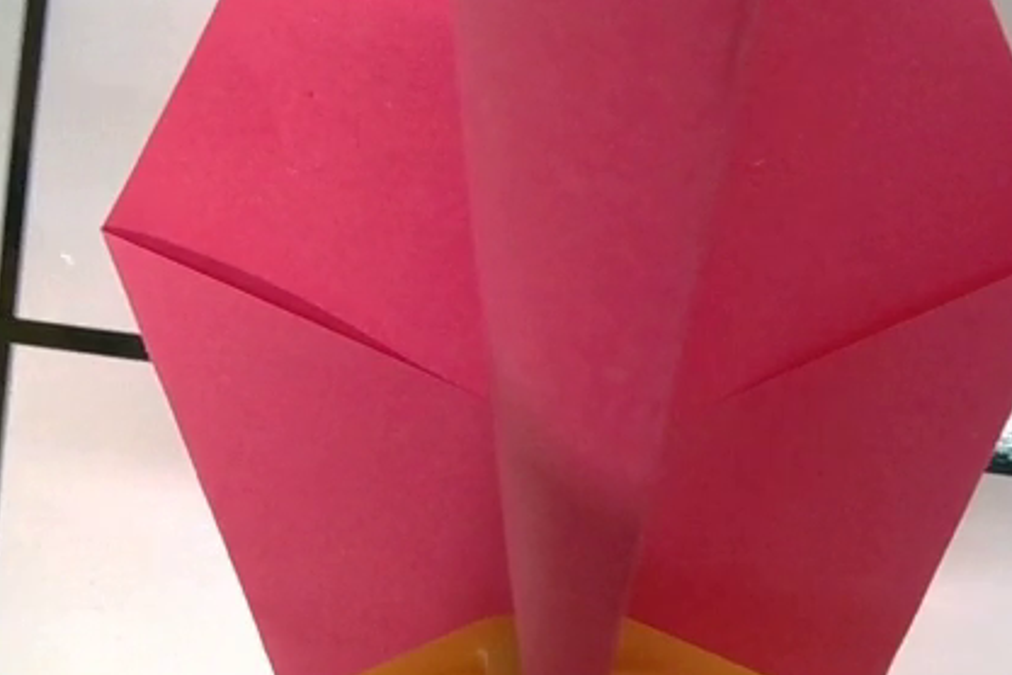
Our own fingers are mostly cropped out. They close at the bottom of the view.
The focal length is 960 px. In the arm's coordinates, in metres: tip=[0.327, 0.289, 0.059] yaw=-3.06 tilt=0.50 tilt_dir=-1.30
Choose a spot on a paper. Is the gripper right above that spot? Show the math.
Paper: at (690, 406)
Going straight down, the gripper lands at: (577, 555)
Gap right in the image: about 0.013 m
Gap up in the image: about 0.026 m
Image right, in the arm's axes = (cos(yaw), sin(yaw)) = (cos(-3.06), sin(-3.06)) = (-0.997, -0.082)
Image up, in the arm's axes = (-sin(yaw), cos(yaw)) = (0.082, -0.997)
Move = gap right * image right + gap up * image up = 0.013 * (-0.997, -0.082) + 0.026 * (0.082, -0.997) = (-0.011, -0.027) m
Goal = tip + move = (0.327, 0.289) + (-0.011, -0.027) = (0.316, 0.262) m
Length of the move = sqrt((-0.011)^2 + (-0.027)^2) = 0.029 m
Lined up (within 0.02 m)? 0.029 >= 0.02, so no
